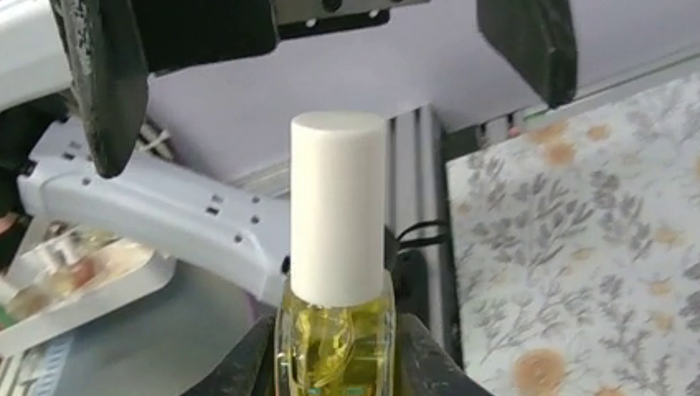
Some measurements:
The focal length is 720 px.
Straight-line distance, the white cap seen at (340,205) to pixel (236,84): 0.696 m.
The distance from the camera to the white cap seen at (340,205) is 0.113 m.
Comparing pixel (260,81) and pixel (580,307), the more distant object is pixel (260,81).
In camera coordinates, pixel (494,339) has a depth of 0.550 m.
Measured from the camera, pixel (236,84) is 0.787 m away.
Seen from the camera, pixel (514,324) lies at a depth of 0.549 m.
Pixel (370,289) has a depth from the camera of 0.119 m.
